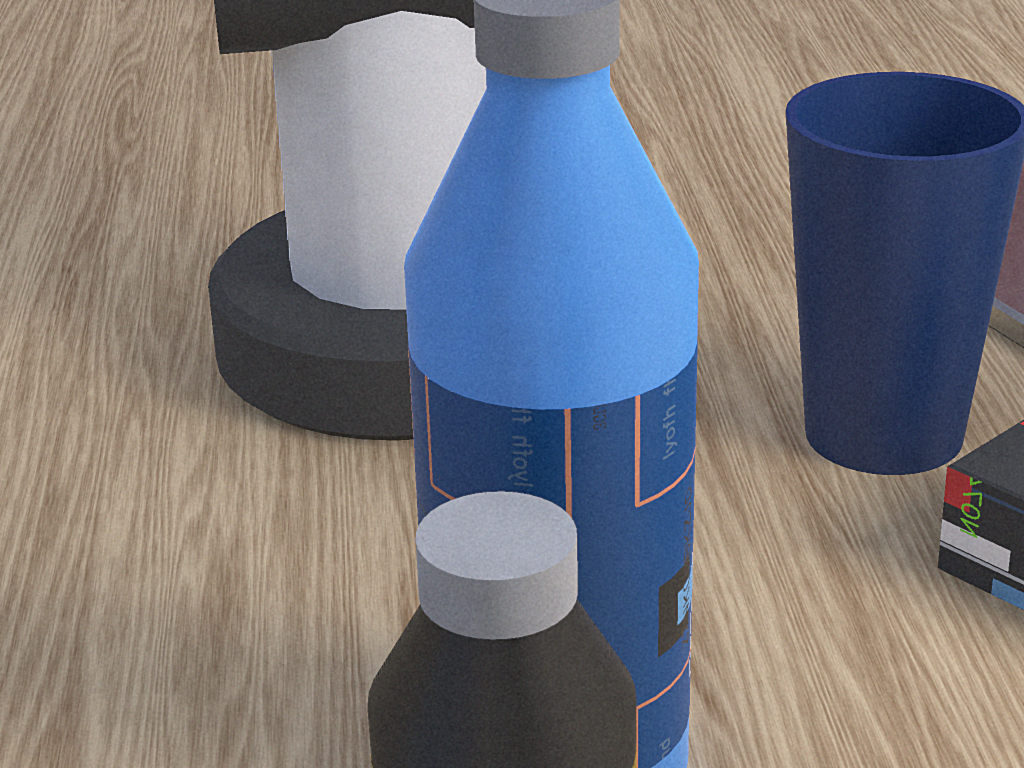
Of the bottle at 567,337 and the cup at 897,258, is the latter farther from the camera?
Yes.
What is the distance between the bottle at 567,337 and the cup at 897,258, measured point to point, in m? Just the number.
0.193
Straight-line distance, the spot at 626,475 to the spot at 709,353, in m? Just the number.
0.264
